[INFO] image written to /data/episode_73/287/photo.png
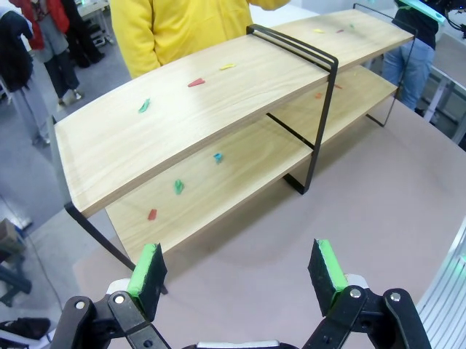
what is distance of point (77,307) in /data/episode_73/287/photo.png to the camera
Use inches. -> Point (77,307) in /data/episode_73/287/photo.png sits 3 inches from the camera.
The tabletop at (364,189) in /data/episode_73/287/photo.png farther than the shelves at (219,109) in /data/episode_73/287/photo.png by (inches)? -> Taking the shelves at (219,109) in /data/episode_73/287/photo.png as the reference, the tabletop at (364,189) in /data/episode_73/287/photo.png is farther away by 12 inches.
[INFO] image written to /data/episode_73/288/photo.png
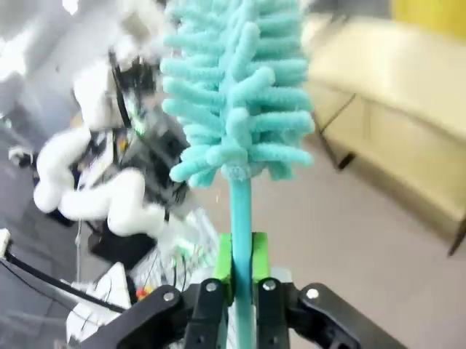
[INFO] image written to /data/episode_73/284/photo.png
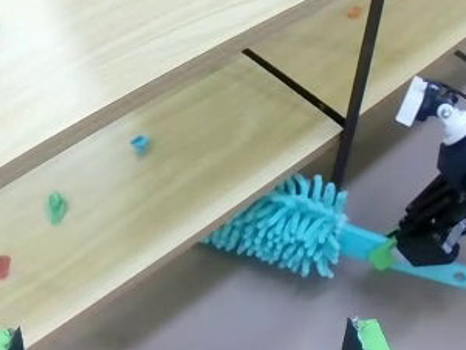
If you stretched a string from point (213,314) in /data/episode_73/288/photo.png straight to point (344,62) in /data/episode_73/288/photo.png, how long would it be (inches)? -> The actual distance between point (213,314) in /data/episode_73/288/photo.png and point (344,62) in /data/episode_73/288/photo.png is close to 18 inches.
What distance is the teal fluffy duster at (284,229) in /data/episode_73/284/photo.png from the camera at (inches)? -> The picture puts the teal fluffy duster at (284,229) in /data/episode_73/284/photo.png at a depth of 21 inches.
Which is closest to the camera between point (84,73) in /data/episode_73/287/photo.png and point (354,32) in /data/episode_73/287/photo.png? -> Of point (354,32) in /data/episode_73/287/photo.png and point (84,73) in /data/episode_73/287/photo.png, the one nearer the lens is point (354,32) in /data/episode_73/287/photo.png.
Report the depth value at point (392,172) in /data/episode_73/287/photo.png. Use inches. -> Point (392,172) in /data/episode_73/287/photo.png sits 26 inches from the camera.
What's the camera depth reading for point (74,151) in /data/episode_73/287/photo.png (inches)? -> Relative to the camera, point (74,151) in /data/episode_73/287/photo.png sits at a depth of 12 inches.
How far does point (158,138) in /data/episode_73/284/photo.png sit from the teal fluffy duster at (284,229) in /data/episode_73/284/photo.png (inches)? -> Straight-line distance, the teal fluffy duster at (284,229) in /data/episode_73/284/photo.png to point (158,138) in /data/episode_73/284/photo.png: 6 inches.
